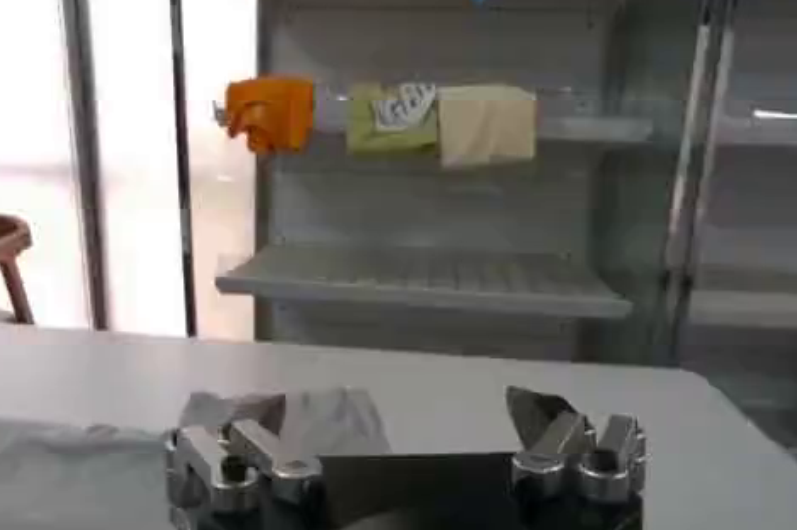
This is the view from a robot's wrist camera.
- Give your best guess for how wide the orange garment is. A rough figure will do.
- 17 cm
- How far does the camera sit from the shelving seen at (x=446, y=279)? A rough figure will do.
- 126 cm
